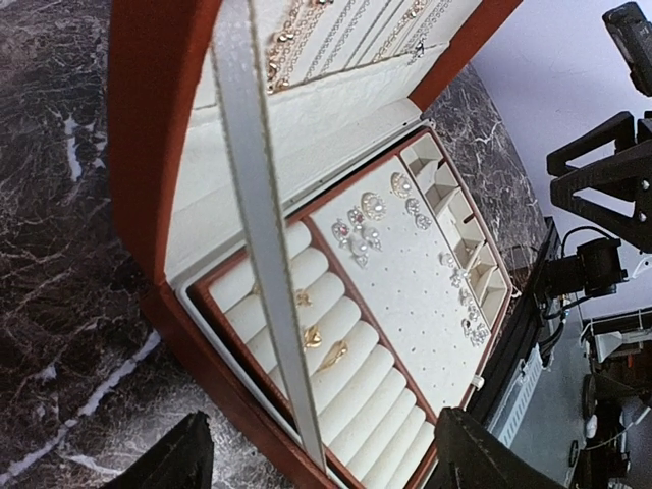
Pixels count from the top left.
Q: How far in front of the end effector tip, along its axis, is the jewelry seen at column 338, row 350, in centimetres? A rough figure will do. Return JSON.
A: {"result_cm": 5}
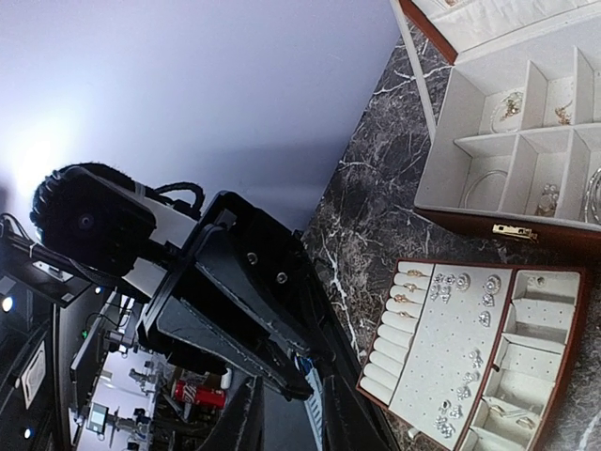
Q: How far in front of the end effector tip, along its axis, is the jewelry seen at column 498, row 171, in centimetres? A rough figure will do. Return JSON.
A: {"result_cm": 20}
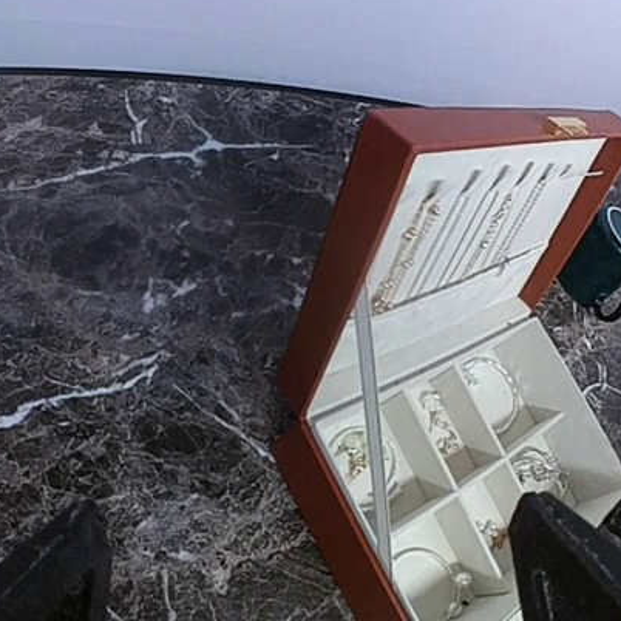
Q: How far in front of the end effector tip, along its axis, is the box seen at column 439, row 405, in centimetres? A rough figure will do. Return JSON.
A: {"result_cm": 24}
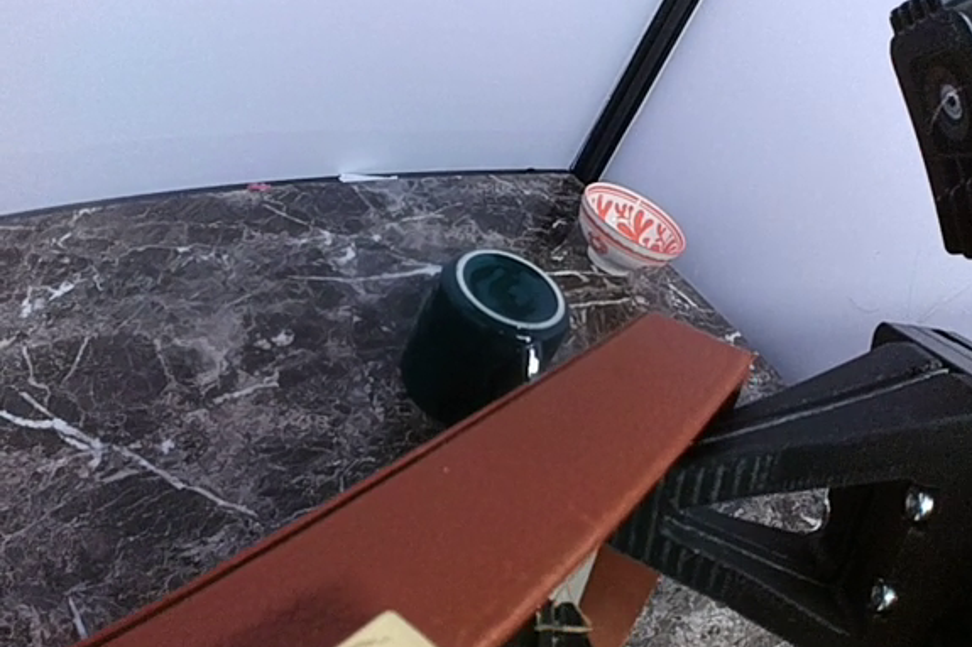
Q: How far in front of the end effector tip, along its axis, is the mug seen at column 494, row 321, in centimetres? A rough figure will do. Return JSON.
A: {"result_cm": 22}
